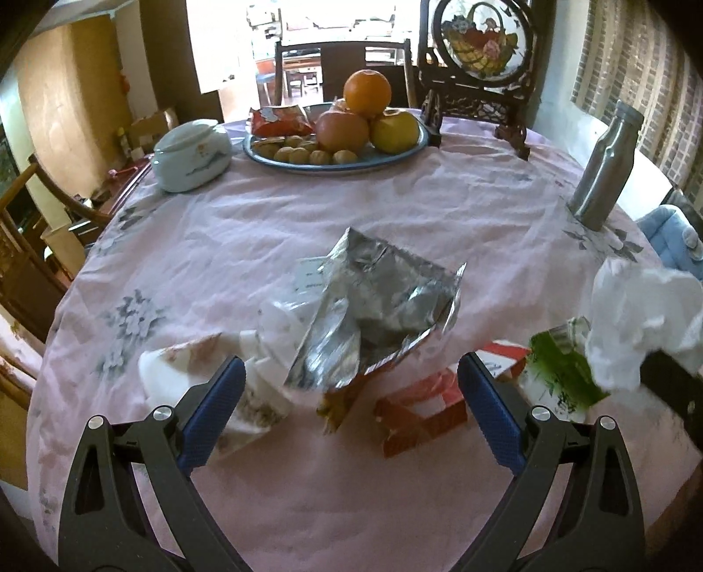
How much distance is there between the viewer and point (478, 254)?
250mm

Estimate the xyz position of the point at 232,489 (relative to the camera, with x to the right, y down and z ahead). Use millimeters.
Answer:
(-78, 136, 124)

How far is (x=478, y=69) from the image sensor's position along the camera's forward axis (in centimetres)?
34.0

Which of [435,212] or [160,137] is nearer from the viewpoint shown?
[435,212]

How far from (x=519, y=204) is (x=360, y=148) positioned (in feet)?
0.79

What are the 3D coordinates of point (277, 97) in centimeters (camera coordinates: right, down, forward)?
(-29.4, -72.7, 86.3)

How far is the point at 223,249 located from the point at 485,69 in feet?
1.73

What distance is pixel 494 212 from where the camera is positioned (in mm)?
299

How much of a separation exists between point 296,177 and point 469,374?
0.33 metres

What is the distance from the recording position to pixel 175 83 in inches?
52.54

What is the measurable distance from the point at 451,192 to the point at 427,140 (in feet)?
0.45

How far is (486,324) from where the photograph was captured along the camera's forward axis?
202 millimetres

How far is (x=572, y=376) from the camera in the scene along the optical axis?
0.14 metres

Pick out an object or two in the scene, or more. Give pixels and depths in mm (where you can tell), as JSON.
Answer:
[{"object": "white paper towel", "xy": [638, 317]}, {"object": "white wrapper", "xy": [170, 378], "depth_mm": 124}, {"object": "crumpled silver foil bag", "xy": [374, 303]}, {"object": "green packet", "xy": [558, 373], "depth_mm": 153}, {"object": "red carton", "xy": [421, 409], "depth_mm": 137}, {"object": "pink tablecloth", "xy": [395, 210], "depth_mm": 291}]

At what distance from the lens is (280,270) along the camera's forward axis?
240 mm

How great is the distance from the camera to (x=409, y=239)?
26.4cm

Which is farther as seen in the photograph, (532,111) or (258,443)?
(532,111)

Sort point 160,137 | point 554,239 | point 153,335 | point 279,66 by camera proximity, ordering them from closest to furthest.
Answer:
point 153,335, point 554,239, point 279,66, point 160,137
